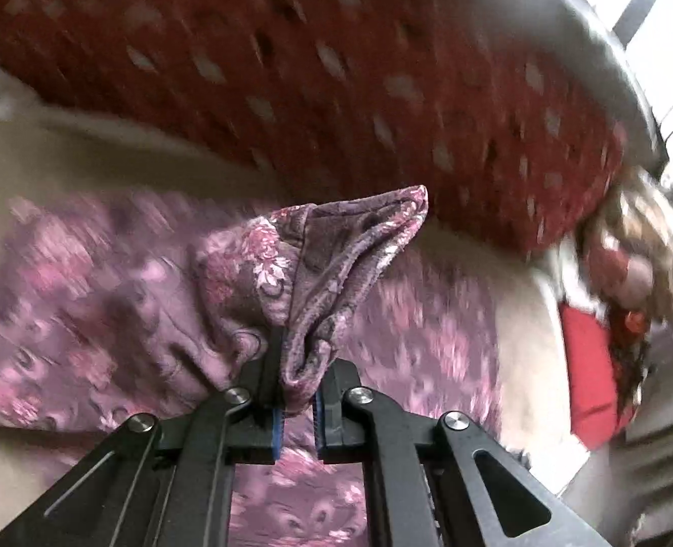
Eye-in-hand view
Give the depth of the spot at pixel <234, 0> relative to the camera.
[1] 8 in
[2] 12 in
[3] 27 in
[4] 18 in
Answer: 1
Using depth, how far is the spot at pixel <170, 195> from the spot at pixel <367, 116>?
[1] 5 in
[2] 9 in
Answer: 2
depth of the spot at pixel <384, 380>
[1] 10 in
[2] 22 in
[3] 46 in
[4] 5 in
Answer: 1
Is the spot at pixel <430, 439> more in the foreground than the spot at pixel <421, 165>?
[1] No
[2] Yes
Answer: 2
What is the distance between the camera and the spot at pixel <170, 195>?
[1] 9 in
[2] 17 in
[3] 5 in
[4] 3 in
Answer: 1
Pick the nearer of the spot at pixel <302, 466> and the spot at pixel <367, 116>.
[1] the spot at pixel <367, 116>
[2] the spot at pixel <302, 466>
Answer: 2
